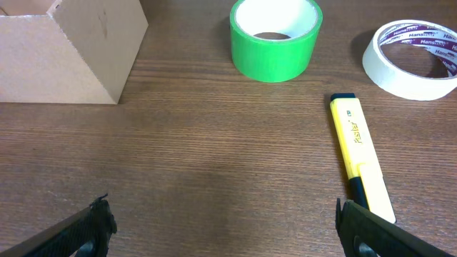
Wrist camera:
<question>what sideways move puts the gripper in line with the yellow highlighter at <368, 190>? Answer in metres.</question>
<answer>0.104 to the right</answer>
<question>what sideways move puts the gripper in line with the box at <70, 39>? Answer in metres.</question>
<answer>0.118 to the left</answer>
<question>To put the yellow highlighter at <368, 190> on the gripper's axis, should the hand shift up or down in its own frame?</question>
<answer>down</answer>
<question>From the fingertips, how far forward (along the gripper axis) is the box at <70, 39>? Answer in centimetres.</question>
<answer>11.2</answer>
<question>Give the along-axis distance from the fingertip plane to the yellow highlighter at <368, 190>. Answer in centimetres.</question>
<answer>6.3</answer>
